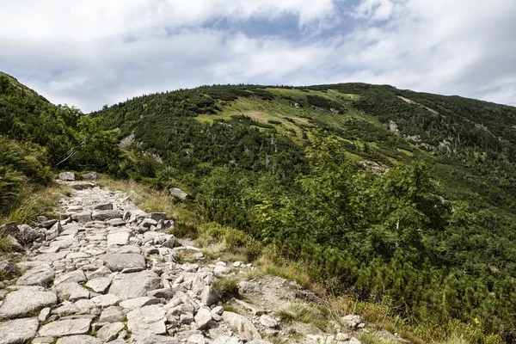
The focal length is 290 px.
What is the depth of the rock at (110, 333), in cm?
352.1
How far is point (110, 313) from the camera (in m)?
3.879
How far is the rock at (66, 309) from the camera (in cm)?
395.9
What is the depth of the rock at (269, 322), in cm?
432.4
